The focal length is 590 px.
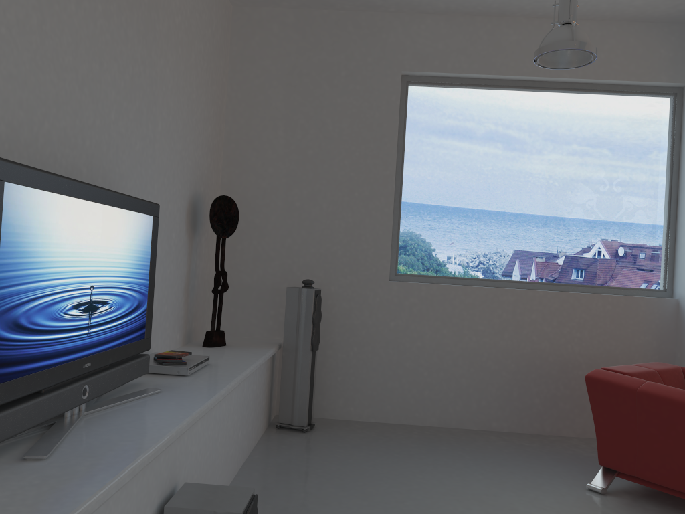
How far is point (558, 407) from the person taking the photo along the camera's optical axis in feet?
16.3

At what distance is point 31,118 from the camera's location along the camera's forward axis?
2302mm

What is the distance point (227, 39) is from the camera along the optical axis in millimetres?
5052

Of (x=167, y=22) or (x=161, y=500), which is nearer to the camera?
(x=161, y=500)

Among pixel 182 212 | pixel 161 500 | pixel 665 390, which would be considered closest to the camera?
pixel 161 500

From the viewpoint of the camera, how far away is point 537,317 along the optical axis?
16.3 feet

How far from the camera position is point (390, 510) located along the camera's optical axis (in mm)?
3212

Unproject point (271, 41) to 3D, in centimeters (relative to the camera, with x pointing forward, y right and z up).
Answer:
(514, -62, 186)

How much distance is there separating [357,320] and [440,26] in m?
2.61

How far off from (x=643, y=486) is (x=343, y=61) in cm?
393

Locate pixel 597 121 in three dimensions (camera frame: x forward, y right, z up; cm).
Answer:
(511, 220, 117)

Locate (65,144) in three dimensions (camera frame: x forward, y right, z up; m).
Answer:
(2.56, -1.20, 0.49)

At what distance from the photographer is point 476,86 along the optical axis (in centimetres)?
515

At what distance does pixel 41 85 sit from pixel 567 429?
4.55 meters

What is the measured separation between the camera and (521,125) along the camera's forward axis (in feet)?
16.9

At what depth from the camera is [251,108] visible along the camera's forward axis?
5136mm

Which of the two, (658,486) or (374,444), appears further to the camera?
(374,444)

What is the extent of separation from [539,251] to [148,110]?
338 centimetres

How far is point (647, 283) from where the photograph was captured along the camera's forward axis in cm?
507

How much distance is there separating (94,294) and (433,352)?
3236mm

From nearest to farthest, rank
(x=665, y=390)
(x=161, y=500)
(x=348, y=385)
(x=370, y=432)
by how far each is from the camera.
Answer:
(x=161, y=500), (x=665, y=390), (x=370, y=432), (x=348, y=385)

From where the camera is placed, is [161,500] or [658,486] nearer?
[161,500]

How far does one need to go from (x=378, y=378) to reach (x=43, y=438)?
3326 mm
